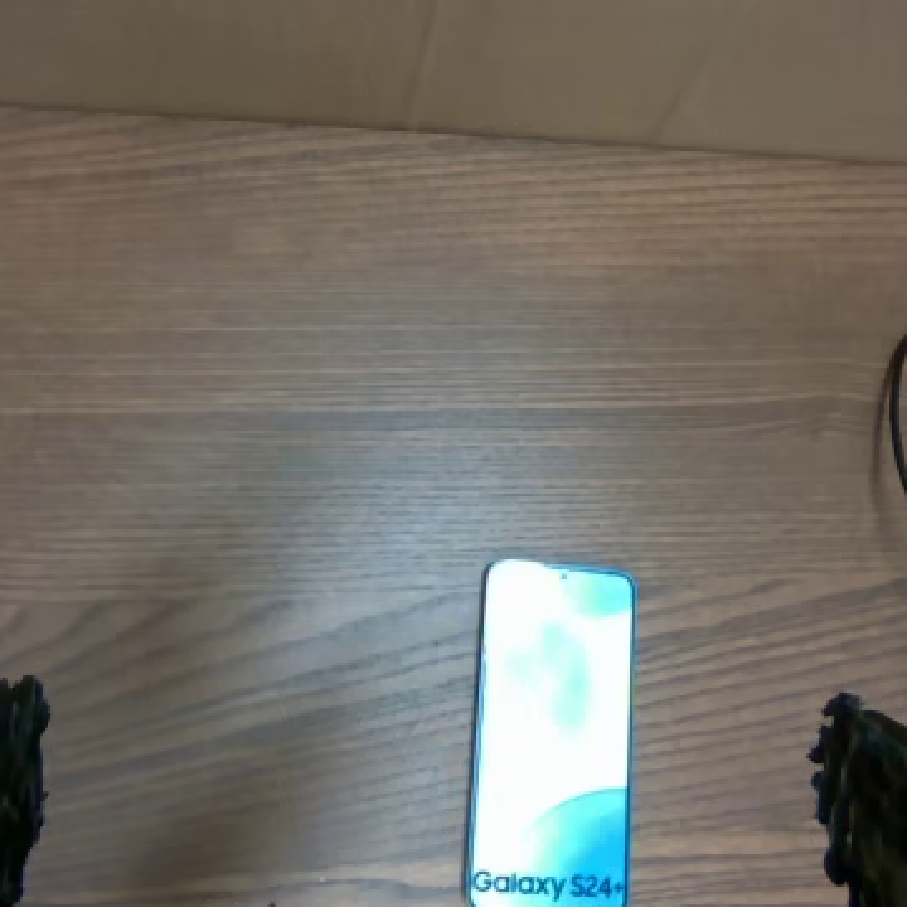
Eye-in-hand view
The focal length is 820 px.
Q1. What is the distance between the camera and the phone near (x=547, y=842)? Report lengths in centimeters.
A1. The camera sees the phone near (x=547, y=842) at a depth of 37.5 cm.

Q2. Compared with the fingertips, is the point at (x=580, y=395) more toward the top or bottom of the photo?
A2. The point at (x=580, y=395) is closer to the top edge than the fingertips.

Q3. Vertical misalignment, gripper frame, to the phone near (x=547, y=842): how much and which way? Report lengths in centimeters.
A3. The end-effector-frame vertical offset from the gripper line to the phone near (x=547, y=842) comes out to 25.3 cm down.

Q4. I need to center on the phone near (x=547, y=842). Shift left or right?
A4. With the gripper as reference, the phone near (x=547, y=842) sits to the right.

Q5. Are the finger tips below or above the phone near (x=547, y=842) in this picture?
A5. The finger tips appear above the phone near (x=547, y=842) in the picture.

